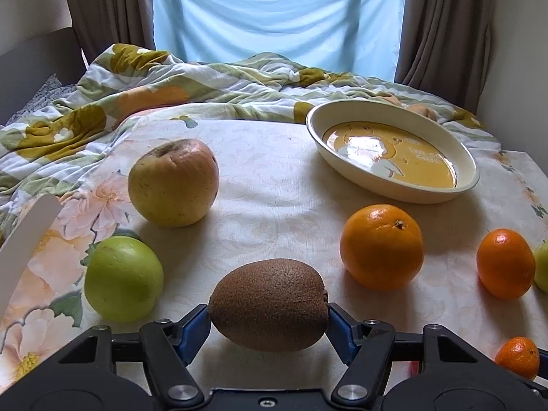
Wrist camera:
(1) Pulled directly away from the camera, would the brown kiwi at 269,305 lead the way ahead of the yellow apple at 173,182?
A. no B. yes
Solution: A
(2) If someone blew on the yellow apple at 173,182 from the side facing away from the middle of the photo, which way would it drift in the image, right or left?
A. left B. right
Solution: B
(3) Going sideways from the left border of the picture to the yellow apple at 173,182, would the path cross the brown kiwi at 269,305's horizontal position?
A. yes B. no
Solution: B
